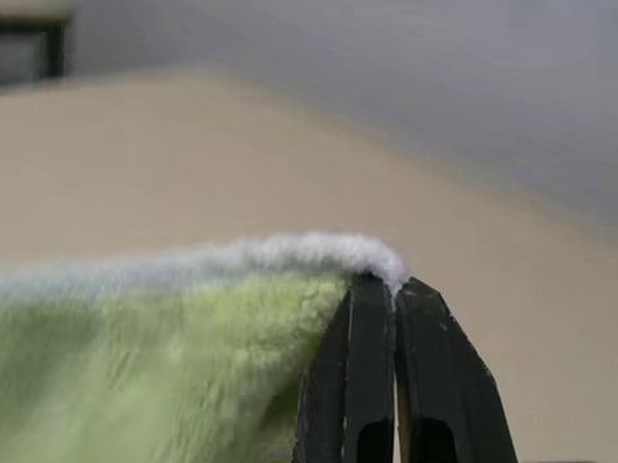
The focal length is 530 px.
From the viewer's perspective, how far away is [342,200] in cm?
77.3

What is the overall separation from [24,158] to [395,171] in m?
0.579

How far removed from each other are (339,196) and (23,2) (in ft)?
3.656

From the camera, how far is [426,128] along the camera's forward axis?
50.62 inches

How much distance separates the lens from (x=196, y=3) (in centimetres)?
152.6

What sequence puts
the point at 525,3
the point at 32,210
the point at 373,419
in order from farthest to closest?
the point at 525,3, the point at 32,210, the point at 373,419

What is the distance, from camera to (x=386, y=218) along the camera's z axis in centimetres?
76.0

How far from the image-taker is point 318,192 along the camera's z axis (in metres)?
0.777

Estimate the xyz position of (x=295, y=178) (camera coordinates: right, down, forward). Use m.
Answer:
(-0.019, -0.080, 0.801)

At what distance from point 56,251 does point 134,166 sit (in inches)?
8.73

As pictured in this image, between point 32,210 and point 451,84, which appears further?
point 451,84

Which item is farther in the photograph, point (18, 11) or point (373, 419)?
point (18, 11)

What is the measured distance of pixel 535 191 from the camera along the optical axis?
118.8cm

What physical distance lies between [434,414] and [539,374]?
0.509 metres

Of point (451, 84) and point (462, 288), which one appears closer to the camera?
point (462, 288)

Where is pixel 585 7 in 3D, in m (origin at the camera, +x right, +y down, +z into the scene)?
(0.549, -0.445, 1.029)

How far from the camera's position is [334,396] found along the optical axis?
0.084 metres

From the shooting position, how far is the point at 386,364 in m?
0.089

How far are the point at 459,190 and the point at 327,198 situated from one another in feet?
0.997

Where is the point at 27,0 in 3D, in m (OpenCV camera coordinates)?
(-0.728, -0.598, 1.413)

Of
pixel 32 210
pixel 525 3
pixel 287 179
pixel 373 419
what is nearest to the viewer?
pixel 373 419

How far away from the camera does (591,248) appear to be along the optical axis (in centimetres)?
85.9

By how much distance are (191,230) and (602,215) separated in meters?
0.934
